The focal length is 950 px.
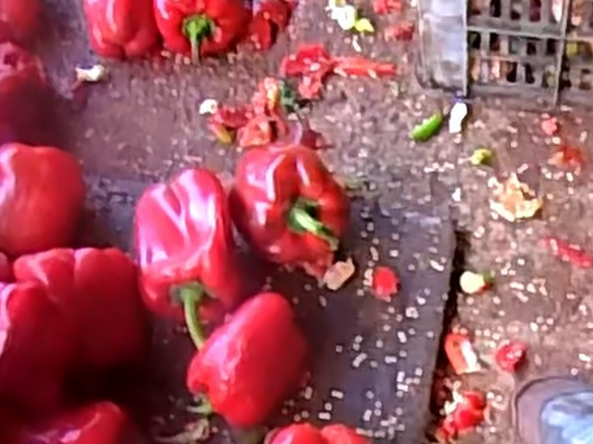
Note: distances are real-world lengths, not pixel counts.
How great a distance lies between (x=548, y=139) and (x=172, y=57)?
1.273ft

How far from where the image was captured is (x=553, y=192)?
820mm

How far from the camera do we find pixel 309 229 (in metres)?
0.73

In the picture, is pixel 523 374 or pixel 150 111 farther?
pixel 150 111

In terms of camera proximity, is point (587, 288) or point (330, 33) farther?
point (330, 33)

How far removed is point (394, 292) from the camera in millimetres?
765

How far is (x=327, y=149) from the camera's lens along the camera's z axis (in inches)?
34.74

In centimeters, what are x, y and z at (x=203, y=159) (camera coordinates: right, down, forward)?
(-8.7, -5.9, 90.1)

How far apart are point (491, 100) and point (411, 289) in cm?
21.9

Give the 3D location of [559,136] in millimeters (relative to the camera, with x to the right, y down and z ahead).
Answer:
(238, -78, 851)

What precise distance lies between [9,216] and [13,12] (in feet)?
1.13

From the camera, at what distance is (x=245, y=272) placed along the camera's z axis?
30.74 inches

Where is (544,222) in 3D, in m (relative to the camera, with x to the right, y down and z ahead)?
(0.211, 0.000, 0.802)

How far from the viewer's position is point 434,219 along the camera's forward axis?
815mm

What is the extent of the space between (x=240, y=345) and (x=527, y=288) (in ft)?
0.81

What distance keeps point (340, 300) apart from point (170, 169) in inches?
9.15

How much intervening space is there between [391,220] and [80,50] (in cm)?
43.0

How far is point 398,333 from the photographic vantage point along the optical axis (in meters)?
0.74

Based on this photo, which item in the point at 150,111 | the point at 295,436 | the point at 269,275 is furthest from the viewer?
the point at 150,111

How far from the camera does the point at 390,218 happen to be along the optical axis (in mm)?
816

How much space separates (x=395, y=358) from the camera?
73.3 cm

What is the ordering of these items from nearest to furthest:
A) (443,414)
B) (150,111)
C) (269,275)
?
1. (443,414)
2. (269,275)
3. (150,111)

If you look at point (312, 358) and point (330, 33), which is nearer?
point (312, 358)
